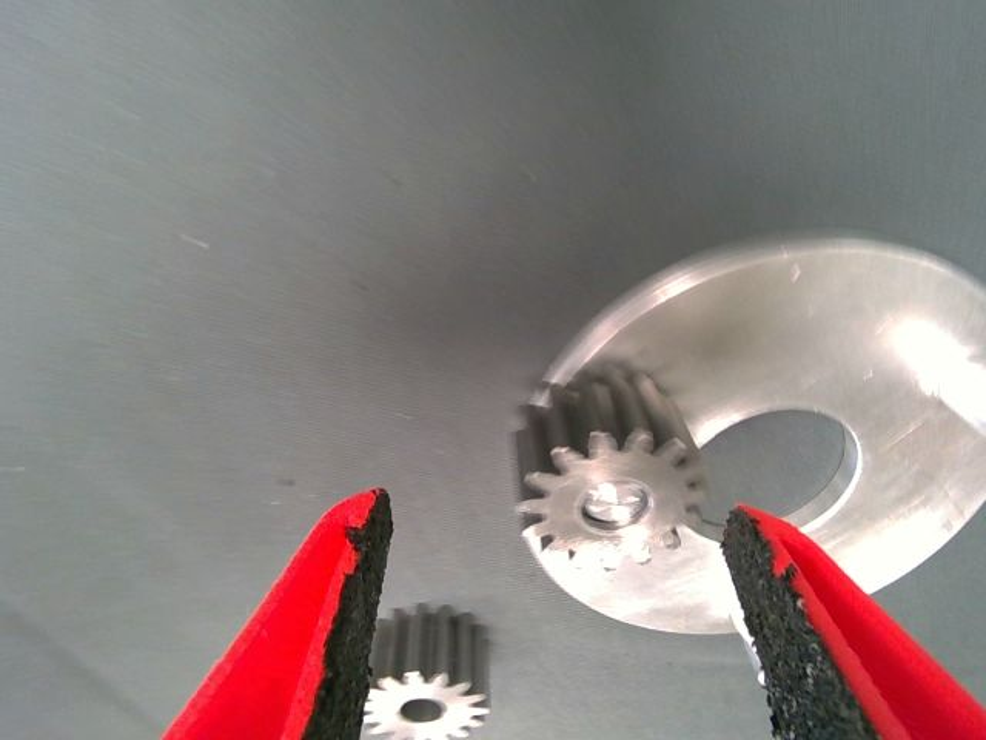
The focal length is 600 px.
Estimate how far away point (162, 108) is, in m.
0.114
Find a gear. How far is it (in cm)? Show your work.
Position in the image: (618, 504)
Edge pixels: (518, 506), (702, 494)
Size in the image = sqrt((702 - 518)^2 + (506 - 494)^2) = 184 px
Physical size ≈ 4.0 cm
Distance from the camera = focal length * physical size / size in the image = 600 * 4.0 / 184 = 13.0 cm
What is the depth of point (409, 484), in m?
0.167
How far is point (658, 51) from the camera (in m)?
0.112
